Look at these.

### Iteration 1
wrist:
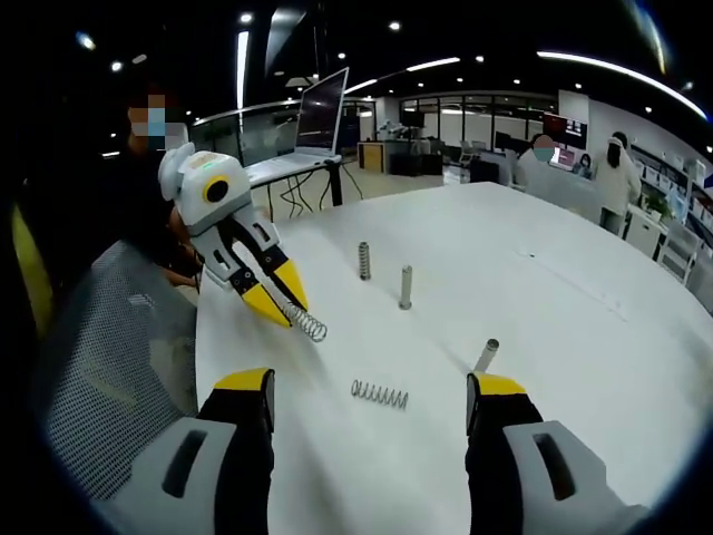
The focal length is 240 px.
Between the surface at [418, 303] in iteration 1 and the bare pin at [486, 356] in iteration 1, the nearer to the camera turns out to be the bare pin at [486, 356] in iteration 1.
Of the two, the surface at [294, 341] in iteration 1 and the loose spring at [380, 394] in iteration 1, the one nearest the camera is the loose spring at [380, 394] in iteration 1.

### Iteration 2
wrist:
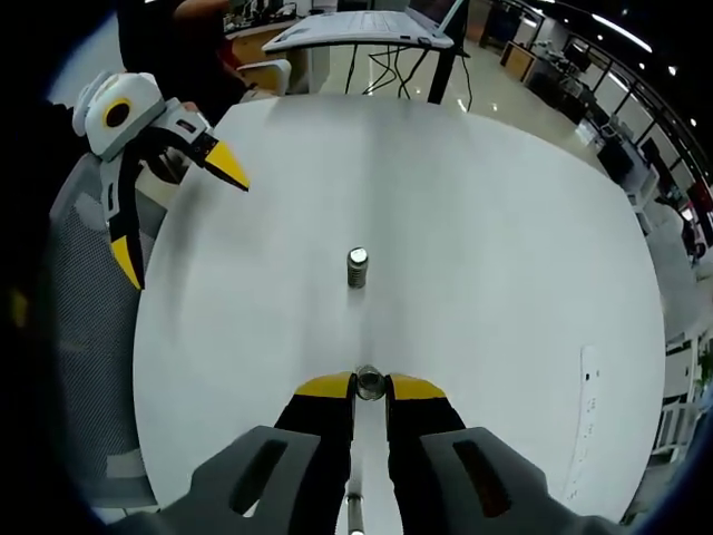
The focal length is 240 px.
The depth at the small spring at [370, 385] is twelve centimetres.
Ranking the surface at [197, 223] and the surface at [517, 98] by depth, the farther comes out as the surface at [517, 98].
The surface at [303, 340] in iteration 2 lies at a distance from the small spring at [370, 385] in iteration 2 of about nine centimetres.
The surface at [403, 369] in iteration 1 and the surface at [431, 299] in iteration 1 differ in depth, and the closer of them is the surface at [403, 369] in iteration 1.
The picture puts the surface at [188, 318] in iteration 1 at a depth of twenty-eight centimetres.
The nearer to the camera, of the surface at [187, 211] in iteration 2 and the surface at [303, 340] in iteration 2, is the surface at [303, 340] in iteration 2.
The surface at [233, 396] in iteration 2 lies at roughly seventeen centimetres from the camera.
